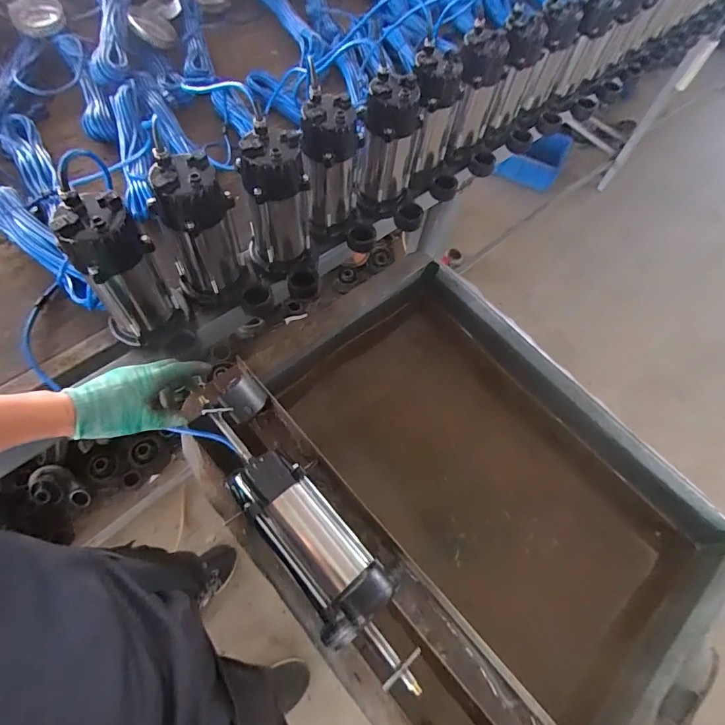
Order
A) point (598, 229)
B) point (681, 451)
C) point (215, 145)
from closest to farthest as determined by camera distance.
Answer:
point (215, 145), point (681, 451), point (598, 229)

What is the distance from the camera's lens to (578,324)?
1.770m

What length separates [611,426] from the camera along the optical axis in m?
0.755

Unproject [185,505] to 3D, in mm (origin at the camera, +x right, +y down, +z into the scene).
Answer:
(-528, 426, 1301)

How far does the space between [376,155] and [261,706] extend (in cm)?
85.3

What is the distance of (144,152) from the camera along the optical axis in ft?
2.352

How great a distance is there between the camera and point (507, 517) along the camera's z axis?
2.604 ft

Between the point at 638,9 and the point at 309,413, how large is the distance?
1155 mm

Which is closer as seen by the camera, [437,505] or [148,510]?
[437,505]

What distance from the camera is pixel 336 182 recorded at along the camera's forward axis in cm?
73.3

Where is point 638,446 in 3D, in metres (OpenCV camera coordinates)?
(0.464, 0.141, 0.733)

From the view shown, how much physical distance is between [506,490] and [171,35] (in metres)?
1.228

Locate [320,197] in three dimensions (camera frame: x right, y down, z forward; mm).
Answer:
(-74, -294, 776)

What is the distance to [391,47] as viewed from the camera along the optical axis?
3.310ft

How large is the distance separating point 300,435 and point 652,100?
2096mm

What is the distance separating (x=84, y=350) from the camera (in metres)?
0.678

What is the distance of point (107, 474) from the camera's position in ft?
4.316

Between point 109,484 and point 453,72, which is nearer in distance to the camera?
point 453,72

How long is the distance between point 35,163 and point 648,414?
2.024m

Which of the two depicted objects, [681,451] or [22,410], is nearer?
[22,410]

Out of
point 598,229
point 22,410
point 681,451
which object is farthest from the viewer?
point 598,229

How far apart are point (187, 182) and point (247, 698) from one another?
65.0 cm

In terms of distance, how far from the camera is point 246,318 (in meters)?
0.734
